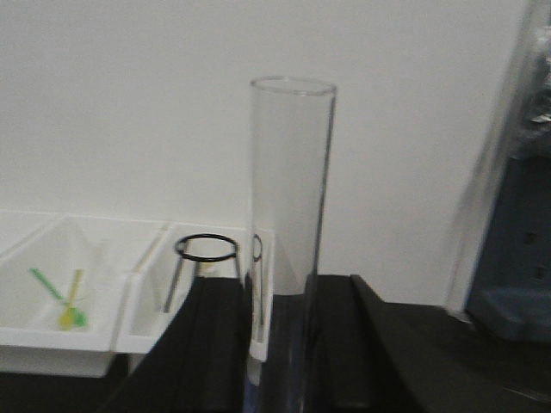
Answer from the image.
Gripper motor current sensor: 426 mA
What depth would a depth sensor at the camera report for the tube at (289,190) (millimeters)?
98 mm
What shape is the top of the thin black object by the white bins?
A round ring.
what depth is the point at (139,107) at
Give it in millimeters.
614 mm
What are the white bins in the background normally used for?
They are used for storing and sorting items.
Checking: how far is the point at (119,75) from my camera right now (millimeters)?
601 mm
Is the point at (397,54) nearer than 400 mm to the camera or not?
no
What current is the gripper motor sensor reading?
426 mA
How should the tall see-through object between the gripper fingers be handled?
Grip it gently and keep it upright, since it may be breakable.
